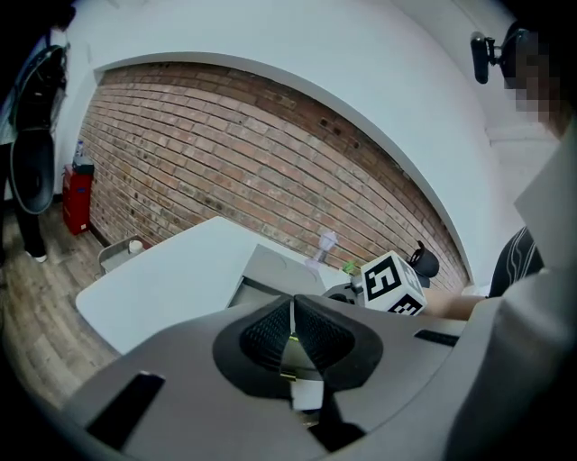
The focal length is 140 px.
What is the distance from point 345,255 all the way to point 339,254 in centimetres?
4.1

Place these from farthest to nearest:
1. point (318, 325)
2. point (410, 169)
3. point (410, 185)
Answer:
point (410, 185) > point (410, 169) > point (318, 325)

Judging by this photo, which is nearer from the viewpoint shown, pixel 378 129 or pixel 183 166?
pixel 378 129

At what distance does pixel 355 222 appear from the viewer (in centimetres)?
67.2

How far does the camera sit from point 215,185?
57.3cm

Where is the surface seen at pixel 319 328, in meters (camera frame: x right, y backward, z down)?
(0.019, -0.073, 0.061)

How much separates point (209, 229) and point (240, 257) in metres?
0.17

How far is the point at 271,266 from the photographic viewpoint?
1.181 feet

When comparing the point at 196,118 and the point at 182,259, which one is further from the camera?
the point at 196,118

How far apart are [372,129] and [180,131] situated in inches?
35.11

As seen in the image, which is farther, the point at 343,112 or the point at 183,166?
the point at 183,166

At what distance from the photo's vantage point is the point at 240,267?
0.36 meters

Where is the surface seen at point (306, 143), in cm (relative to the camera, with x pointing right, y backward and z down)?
(7.5, -55.3, -39.2)

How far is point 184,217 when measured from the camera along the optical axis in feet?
1.96

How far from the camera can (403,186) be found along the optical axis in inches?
25.01

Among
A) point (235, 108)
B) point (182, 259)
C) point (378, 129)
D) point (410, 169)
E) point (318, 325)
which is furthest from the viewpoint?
point (410, 169)

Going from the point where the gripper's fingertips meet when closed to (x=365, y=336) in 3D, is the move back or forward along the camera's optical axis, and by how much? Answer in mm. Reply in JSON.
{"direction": "back", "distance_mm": 63}

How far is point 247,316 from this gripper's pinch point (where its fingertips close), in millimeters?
53

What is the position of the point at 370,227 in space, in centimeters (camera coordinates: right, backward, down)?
(44.4, -68.7, -1.4)

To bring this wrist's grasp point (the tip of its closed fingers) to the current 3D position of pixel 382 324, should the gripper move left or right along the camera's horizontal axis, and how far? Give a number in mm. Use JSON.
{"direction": "right", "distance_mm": 38}

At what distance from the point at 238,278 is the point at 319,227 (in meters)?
0.46

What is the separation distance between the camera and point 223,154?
1.760 ft

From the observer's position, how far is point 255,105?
48.2 centimetres

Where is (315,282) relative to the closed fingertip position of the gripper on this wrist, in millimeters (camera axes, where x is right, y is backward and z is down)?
(73, -285, 107)

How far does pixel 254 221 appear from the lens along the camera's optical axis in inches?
24.89

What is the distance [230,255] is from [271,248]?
23.0 centimetres

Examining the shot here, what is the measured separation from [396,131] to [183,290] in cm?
88.7
